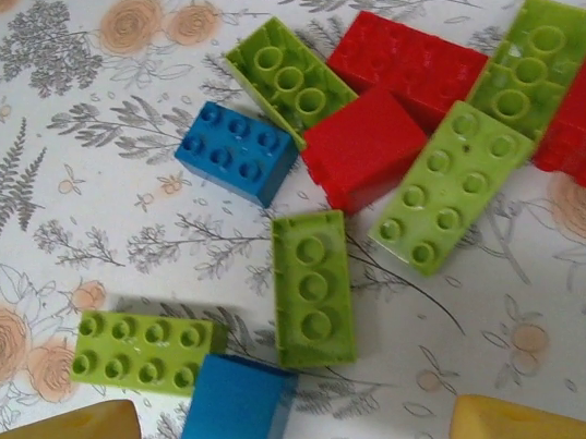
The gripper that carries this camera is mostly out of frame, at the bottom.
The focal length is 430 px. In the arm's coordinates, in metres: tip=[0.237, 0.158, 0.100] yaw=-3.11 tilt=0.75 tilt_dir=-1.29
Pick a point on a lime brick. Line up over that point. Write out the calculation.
Lime brick: at (314, 287)
Going straight down, the gripper lands at: (341, 400)
Offset right in the picture ~ -0.007 m
Offset up in the picture ~ 0.045 m
Picture right, in the arm's axes = (cos(yaw), sin(yaw)) = (cos(-3.11), sin(-3.11)) = (-1.000, -0.032)
Picture up, in the arm's axes = (-sin(yaw), cos(yaw)) = (0.032, -1.000)
Move = offset right * picture right + offset up * picture up = -0.007 * (-1.000, -0.032) + 0.045 * (0.032, -1.000) = (0.008, -0.045) m
Target = tip + move = (0.237, 0.158) + (0.008, -0.045) = (0.245, 0.113) m
Length of the move = sqrt(0.008**2 + (-0.045)**2) = 0.046 m
Lined up before the move (within 0.02 m)? 0.046 >= 0.02, so no
